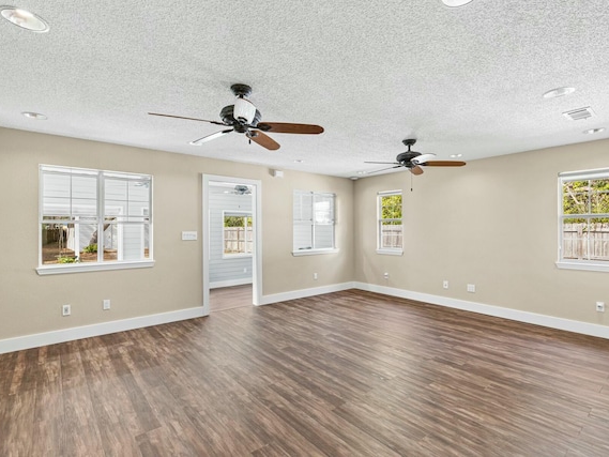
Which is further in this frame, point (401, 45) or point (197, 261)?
point (197, 261)

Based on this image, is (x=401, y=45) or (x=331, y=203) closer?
(x=401, y=45)

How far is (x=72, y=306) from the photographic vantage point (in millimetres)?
4204

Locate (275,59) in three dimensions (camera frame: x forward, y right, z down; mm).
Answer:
(2269, -202, -1185)

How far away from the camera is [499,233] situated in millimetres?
5312

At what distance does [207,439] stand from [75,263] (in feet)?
10.8

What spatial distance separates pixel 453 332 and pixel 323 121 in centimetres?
333

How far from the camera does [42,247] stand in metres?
4.07

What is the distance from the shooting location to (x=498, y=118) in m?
3.46

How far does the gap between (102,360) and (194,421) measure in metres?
1.80

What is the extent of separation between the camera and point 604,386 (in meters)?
2.93

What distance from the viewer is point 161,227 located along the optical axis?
4939mm

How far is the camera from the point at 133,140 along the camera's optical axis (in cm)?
437

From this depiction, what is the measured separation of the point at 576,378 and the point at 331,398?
7.87 feet

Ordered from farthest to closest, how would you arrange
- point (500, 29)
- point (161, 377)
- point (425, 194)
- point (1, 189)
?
point (425, 194) > point (1, 189) > point (161, 377) > point (500, 29)

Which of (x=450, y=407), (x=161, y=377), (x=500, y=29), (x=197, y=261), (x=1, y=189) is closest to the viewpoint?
(x=500, y=29)

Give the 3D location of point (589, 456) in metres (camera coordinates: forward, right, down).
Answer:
(2.04, 1.79, 1.43)

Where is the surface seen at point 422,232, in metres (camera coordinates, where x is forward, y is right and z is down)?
(6.36, 2.31, 0.09)

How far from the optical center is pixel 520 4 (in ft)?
5.58

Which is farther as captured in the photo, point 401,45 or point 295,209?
point 295,209

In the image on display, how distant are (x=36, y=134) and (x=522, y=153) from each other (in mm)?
6781

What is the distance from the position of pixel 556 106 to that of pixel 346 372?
10.8 ft

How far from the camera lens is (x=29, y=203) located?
3943 millimetres
